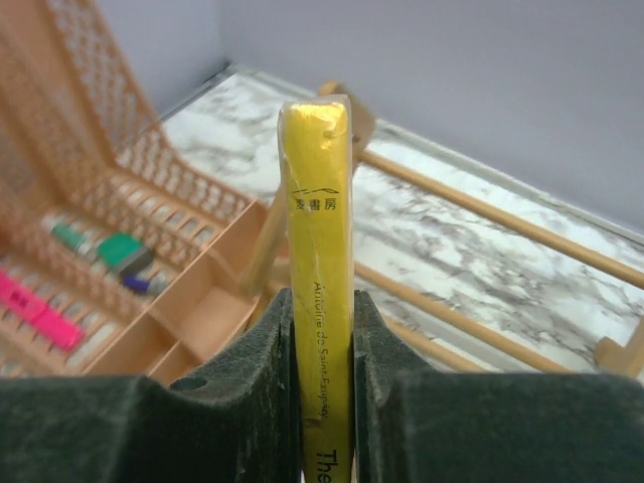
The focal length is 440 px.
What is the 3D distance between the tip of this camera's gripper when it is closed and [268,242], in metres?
0.236

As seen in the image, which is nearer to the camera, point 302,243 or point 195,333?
point 302,243

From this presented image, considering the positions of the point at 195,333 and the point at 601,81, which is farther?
the point at 601,81

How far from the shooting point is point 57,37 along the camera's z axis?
0.474 meters

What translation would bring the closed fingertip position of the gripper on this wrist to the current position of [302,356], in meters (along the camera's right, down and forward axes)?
(-0.007, 0.007, -0.048)

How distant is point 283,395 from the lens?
81 millimetres

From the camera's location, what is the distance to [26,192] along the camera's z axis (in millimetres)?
529

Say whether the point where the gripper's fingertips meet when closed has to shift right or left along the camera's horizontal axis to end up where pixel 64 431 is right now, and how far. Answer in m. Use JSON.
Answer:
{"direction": "left", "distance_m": 0.021}

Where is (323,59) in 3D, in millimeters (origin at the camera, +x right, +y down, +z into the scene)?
(3, -298, 718)

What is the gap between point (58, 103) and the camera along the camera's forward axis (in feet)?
1.694

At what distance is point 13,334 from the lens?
0.470m

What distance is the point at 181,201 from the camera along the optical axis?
583 mm

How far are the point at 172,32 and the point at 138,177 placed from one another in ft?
0.905

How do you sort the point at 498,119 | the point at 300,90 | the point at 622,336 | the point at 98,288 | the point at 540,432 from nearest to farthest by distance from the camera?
the point at 540,432 < the point at 98,288 < the point at 622,336 < the point at 498,119 < the point at 300,90

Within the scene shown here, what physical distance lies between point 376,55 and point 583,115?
0.303 meters

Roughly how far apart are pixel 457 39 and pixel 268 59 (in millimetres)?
351

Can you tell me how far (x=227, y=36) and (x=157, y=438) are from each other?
869mm

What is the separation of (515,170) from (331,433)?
2.116 feet

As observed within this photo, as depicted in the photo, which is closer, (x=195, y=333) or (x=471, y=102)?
(x=195, y=333)

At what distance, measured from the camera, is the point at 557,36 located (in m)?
0.506

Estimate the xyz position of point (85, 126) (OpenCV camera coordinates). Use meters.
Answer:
(-0.297, -0.145, 0.561)

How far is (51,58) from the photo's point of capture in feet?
1.594

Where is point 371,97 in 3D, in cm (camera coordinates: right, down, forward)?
(8.3, -23.8, 71.6)

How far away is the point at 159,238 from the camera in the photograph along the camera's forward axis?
1.607 feet

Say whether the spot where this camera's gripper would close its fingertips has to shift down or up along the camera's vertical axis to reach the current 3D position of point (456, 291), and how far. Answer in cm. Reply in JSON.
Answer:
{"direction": "down", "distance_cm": 4.1}

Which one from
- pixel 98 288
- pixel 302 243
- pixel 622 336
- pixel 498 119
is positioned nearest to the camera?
pixel 302 243
